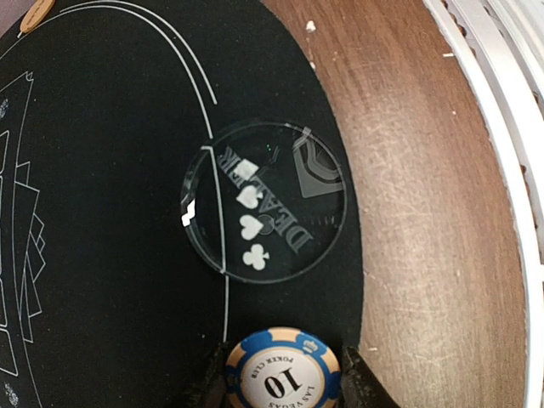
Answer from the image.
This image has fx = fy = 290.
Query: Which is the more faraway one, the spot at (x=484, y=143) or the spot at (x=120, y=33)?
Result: the spot at (x=120, y=33)
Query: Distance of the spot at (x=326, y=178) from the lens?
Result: 0.101 metres
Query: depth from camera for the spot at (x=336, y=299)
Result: 0.099 metres
